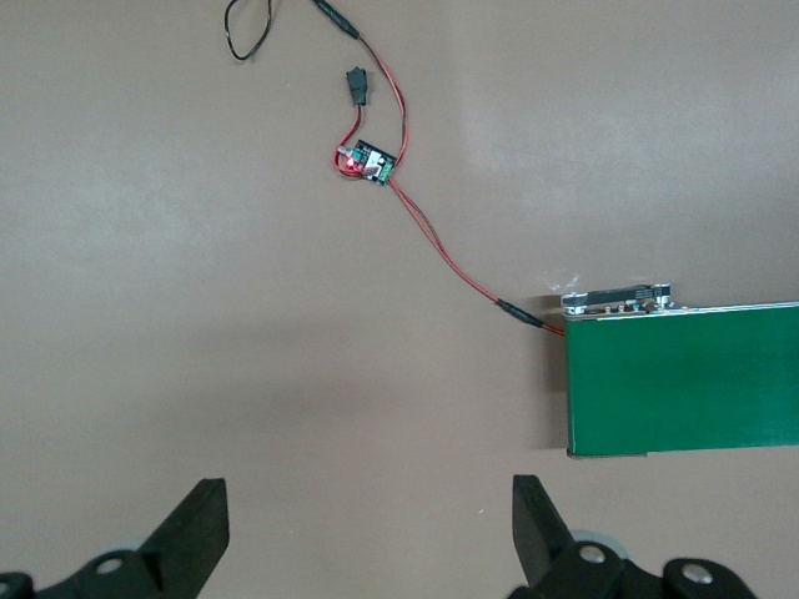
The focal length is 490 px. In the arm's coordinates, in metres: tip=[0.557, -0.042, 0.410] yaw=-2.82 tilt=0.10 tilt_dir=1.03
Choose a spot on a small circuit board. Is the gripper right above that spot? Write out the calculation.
Small circuit board: at (376, 165)
Where the gripper would land: (422, 303)
Offset right in the image: about -0.049 m
Offset up in the image: about 0.160 m
Image right, in the arm's axes = (cos(yaw), sin(yaw)) = (cos(-2.82), sin(-2.82)) = (-0.949, -0.316)
Image up, in the arm's axes = (-sin(yaw), cos(yaw)) = (0.316, -0.949)
Move = offset right * image right + offset up * image up = -0.049 * (-0.949, -0.316) + 0.160 * (0.316, -0.949) = (0.097, -0.136) m
Goal = tip + move = (0.557, -0.042) + (0.097, -0.136) = (0.654, -0.178) m
Distance to move = sqrt(0.097^2 + (-0.136)^2) = 0.167 m
Lined up (within 0.02 m)? 0.167 >= 0.02, so no
